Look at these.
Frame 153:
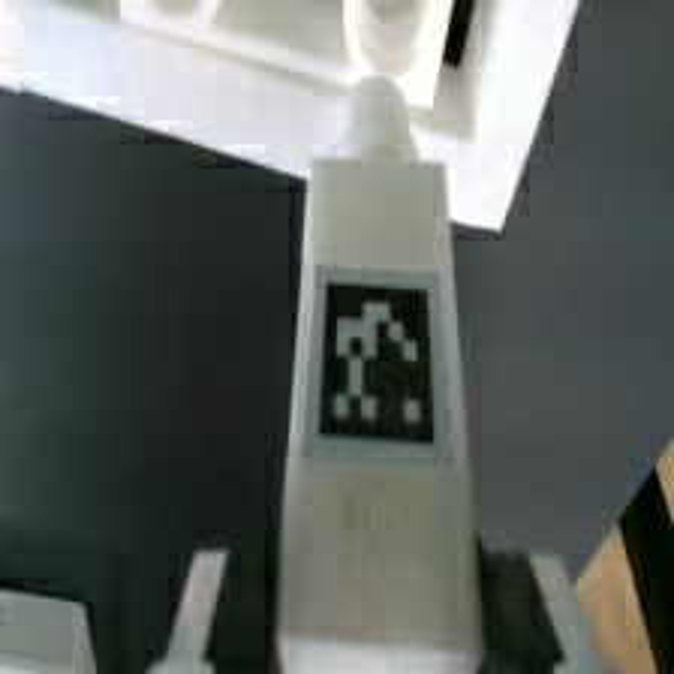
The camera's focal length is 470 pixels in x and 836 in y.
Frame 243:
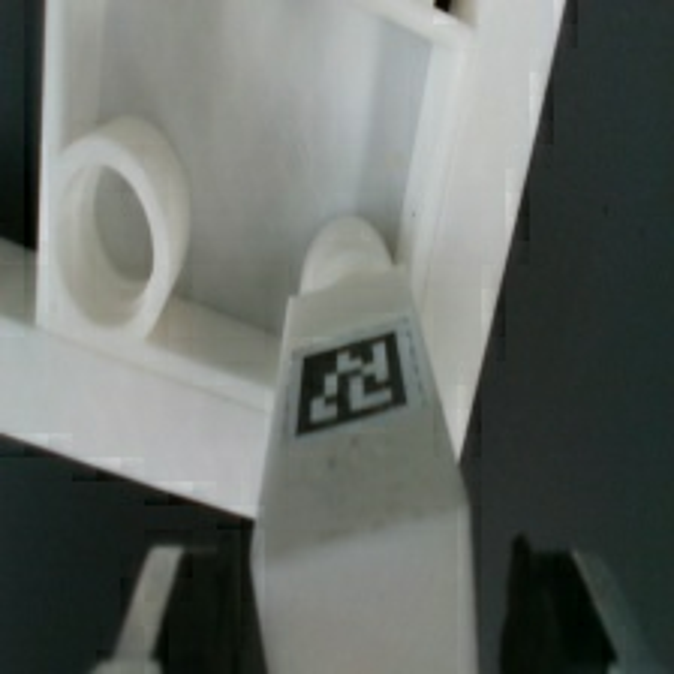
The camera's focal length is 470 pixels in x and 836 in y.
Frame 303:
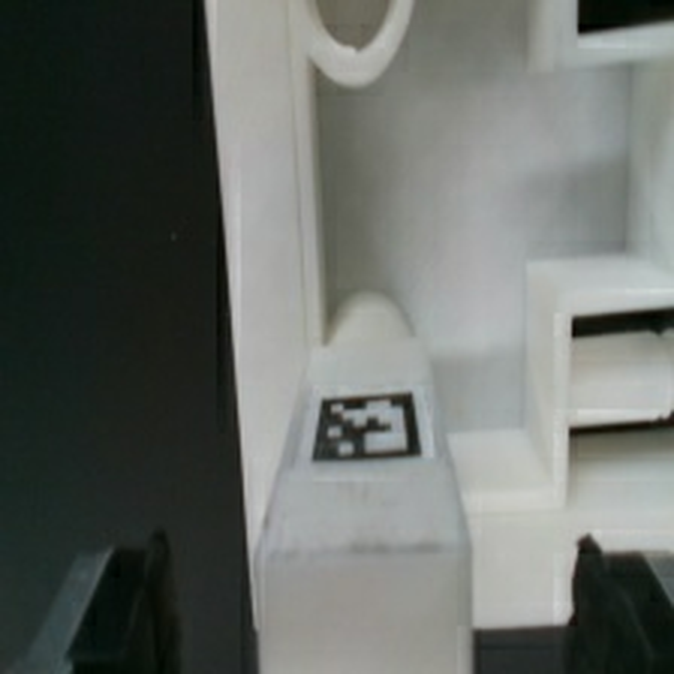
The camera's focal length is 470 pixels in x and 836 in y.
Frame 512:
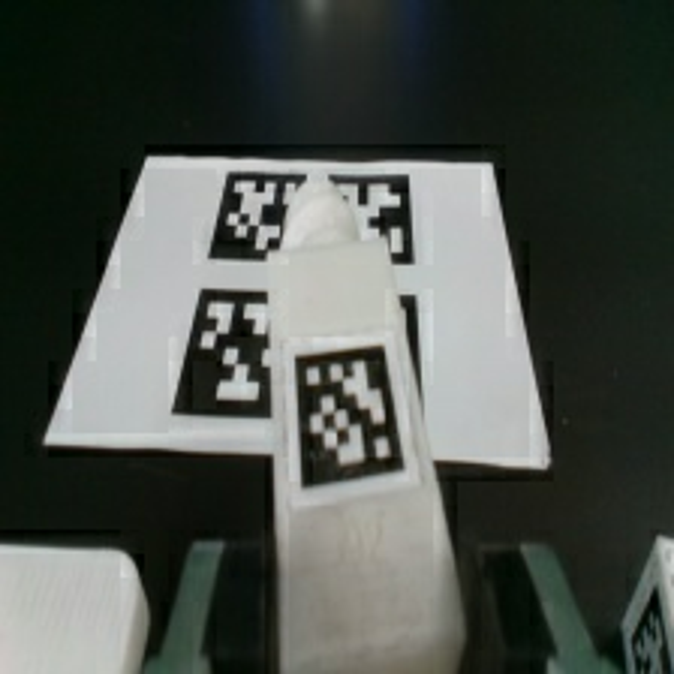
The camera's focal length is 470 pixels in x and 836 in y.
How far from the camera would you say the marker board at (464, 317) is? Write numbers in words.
twenty-three centimetres
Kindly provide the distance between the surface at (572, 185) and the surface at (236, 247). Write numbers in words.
nineteen centimetres
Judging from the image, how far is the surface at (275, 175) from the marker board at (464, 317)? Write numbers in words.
thirteen centimetres
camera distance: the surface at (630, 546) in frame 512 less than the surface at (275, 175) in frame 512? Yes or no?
yes
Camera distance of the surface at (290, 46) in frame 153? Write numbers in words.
sixteen centimetres
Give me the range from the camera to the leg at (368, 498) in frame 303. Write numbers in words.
seven centimetres
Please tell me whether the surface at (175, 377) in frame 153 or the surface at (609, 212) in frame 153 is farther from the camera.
the surface at (175, 377) in frame 153
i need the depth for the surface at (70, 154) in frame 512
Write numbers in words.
thirty centimetres
